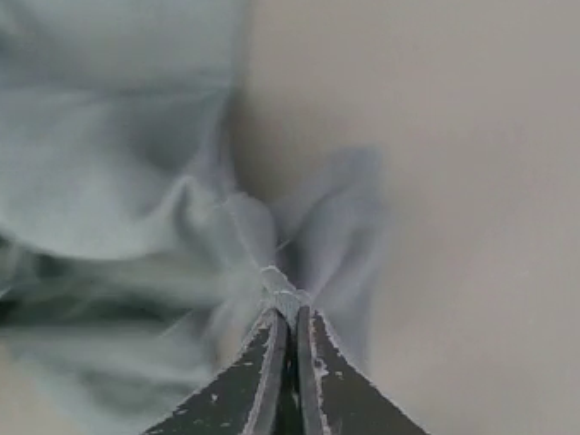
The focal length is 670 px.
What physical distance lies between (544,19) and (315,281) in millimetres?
243

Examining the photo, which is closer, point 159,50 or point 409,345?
point 159,50

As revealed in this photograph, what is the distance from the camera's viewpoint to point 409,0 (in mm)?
440

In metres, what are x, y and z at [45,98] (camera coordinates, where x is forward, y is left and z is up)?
(0.384, 0.138, 0.067)

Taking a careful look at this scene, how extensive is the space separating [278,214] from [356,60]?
0.367 feet

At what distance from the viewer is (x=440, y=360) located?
44.9 centimetres

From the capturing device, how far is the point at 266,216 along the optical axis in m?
0.410

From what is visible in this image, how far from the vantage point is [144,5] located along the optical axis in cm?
40.5

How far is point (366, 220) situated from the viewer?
0.431 meters

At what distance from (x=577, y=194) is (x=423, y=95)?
0.135 metres

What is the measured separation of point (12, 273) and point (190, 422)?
33.4 centimetres

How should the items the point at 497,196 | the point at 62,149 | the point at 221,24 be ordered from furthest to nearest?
the point at 497,196 → the point at 221,24 → the point at 62,149

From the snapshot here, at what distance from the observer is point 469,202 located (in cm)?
45.1

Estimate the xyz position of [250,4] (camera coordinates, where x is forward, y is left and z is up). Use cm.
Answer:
(41.8, 2.4, 13.2)

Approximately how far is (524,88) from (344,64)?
130 millimetres

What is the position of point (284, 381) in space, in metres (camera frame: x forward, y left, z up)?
(0.099, 0.001, -0.024)

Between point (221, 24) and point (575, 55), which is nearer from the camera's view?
point (221, 24)

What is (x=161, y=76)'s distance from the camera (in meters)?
0.407

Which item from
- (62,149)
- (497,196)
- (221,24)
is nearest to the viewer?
(62,149)

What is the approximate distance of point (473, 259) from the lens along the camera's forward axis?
452 mm

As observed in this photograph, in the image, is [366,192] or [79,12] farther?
[366,192]

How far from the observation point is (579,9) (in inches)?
18.39

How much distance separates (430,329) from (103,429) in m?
0.217
